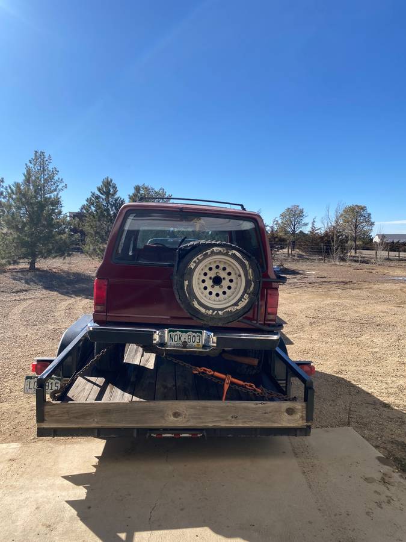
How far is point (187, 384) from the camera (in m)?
3.51
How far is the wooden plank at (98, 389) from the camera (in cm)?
327.3
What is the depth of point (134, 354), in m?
4.41
